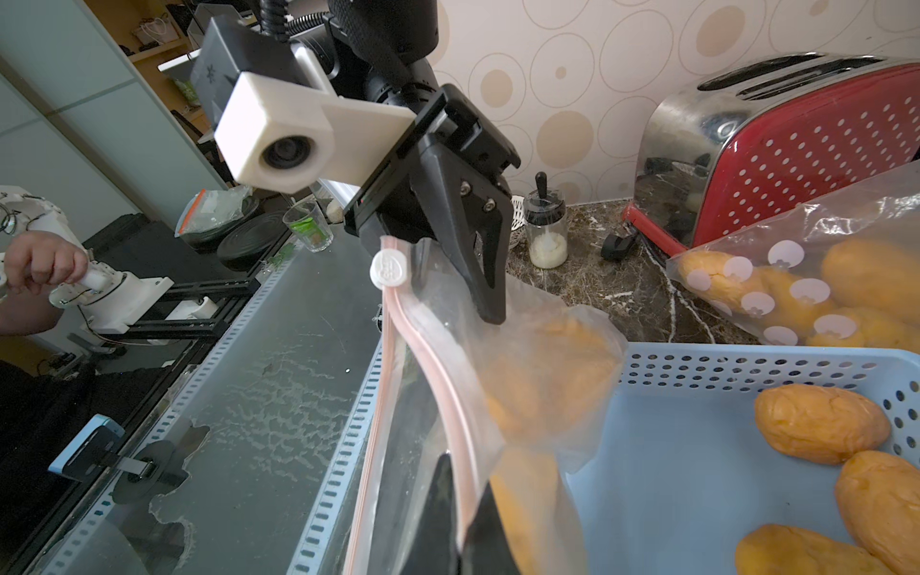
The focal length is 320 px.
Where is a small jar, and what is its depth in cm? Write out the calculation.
Location: (544, 206)
Edges: (543, 172), (549, 268)
Size in pixels = sqrt((549 - 543)**2 + (268 - 172)**2) = 96 px
True size ~ 14.8 cm
Depth = focal length * true size / size in pixels = 320 * 14.8 / 96 = 49.3 cm
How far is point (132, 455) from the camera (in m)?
0.51
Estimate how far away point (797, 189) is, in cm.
36.4
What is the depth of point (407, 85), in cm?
20.8
